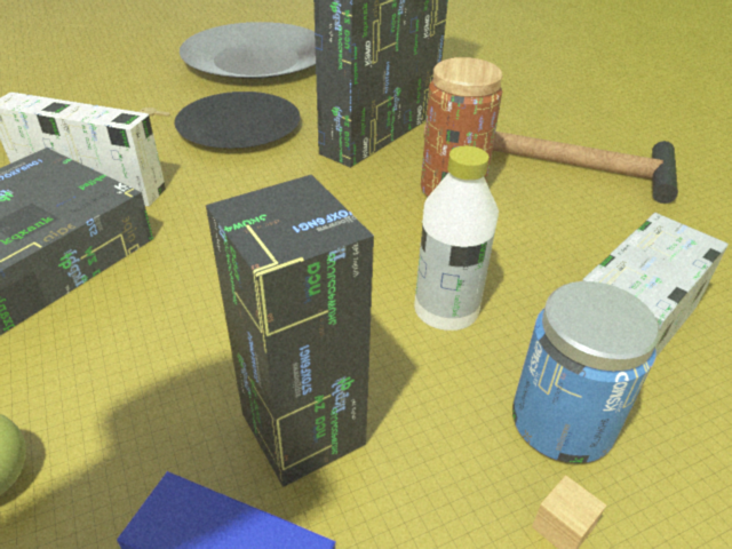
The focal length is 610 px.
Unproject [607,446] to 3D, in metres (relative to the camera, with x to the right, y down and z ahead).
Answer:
(0.175, 0.124, 0.444)

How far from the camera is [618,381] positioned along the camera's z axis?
15.26 inches

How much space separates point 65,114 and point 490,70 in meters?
0.45

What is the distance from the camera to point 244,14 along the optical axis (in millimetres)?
1199

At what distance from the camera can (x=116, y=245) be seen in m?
0.61

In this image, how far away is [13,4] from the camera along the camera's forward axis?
1216 mm

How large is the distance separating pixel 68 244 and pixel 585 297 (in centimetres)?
44.5

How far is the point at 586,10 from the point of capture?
49.70 inches

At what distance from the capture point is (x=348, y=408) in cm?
41.9

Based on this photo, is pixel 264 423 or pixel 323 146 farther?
pixel 323 146

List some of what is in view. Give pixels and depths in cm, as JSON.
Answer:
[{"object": "hammer", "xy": [601, 160], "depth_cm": 75.8}, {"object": "plate", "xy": [237, 119], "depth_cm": 85.1}, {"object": "box", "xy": [85, 138], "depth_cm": 65.5}, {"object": "block", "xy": [567, 515], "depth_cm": 39.0}]

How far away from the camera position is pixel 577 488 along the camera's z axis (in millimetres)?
404

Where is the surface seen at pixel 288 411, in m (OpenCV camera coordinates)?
(-0.048, 0.085, 0.384)

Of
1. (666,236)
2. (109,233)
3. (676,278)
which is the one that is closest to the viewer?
(676,278)

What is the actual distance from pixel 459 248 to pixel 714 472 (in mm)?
249

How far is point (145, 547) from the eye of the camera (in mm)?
339

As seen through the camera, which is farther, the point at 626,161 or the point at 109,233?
the point at 626,161

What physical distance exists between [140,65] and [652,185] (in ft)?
2.59
